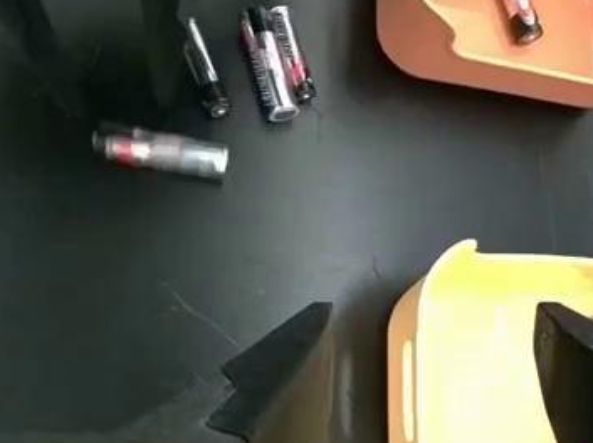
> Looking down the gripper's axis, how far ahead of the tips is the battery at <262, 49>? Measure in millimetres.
147 millimetres
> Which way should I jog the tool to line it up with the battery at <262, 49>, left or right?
left
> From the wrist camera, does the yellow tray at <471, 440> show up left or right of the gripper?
right
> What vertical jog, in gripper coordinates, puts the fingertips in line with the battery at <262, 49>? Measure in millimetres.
up by 48 millimetres
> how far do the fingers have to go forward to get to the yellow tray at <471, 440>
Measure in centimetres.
8.4 centimetres
